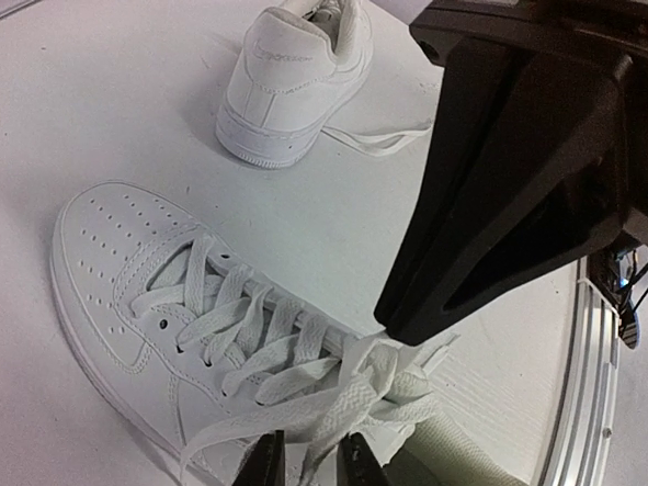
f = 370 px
How much more forward travel do the fingers need to be level with the shoe seen at [305, 60] (centimetres)? No need to be exact. Digits only.
16
up/down in my cam frame to face the shoe seen at [305, 60]
up
